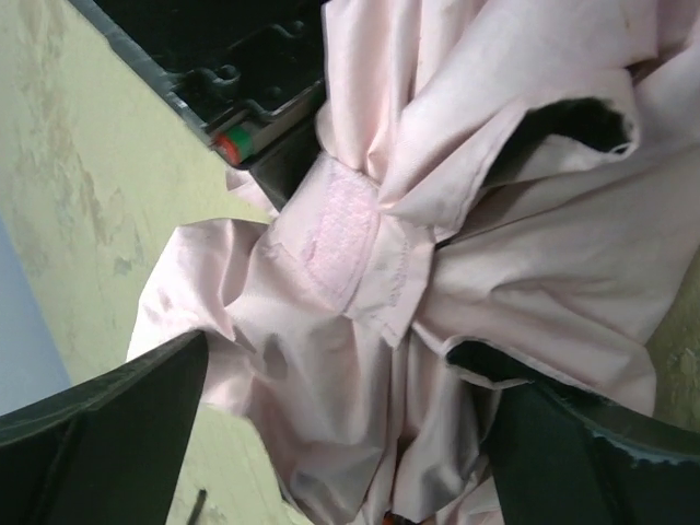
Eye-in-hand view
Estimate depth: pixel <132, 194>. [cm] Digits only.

32.6

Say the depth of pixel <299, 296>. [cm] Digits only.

11.3

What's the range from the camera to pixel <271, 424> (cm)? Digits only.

12.1

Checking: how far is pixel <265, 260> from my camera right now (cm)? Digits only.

11.9

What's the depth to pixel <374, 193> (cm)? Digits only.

10.4

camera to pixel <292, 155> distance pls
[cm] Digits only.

13.0

